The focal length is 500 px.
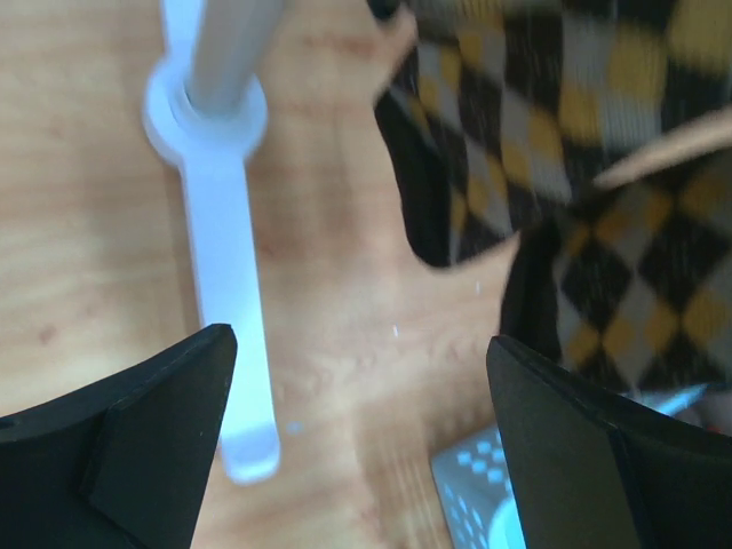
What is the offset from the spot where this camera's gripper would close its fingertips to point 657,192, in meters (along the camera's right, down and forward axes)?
(0.091, -0.045, 0.000)

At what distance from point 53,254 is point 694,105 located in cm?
25.9

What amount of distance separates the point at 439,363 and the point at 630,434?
243 mm

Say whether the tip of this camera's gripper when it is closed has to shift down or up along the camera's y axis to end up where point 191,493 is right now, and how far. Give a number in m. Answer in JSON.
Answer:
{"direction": "down", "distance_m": 0.032}

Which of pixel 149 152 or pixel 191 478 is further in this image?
pixel 149 152

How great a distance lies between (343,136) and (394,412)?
16.9cm

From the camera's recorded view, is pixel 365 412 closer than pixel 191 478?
No

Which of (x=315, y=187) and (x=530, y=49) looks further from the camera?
(x=315, y=187)

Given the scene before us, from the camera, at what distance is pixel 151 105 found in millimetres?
235

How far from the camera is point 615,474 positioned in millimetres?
74

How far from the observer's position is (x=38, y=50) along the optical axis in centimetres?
23.3

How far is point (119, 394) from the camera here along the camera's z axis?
0.090 metres

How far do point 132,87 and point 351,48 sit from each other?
0.410 ft

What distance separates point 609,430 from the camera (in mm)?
78

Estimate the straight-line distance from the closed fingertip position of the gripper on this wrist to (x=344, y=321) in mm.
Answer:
144

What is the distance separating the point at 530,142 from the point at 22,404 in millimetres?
251

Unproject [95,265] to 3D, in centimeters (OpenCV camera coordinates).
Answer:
(-13.5, -0.4, 24.3)

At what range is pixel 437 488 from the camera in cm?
31.1

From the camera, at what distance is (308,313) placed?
0.284m

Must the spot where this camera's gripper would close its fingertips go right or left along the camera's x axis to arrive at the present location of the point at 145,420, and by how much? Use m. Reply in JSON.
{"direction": "left", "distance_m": 0.038}

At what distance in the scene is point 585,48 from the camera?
11.1 cm

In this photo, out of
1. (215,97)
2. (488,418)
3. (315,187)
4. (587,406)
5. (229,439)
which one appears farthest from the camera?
(488,418)

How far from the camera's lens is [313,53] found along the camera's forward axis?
0.931ft

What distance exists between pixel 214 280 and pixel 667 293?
0.193m

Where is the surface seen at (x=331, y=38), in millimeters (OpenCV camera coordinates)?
(-21, -138, 288)

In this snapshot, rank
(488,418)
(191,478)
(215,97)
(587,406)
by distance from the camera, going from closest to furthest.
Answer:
1. (587,406)
2. (191,478)
3. (215,97)
4. (488,418)

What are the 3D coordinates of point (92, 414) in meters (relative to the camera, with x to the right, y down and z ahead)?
(-0.045, 0.023, 0.079)
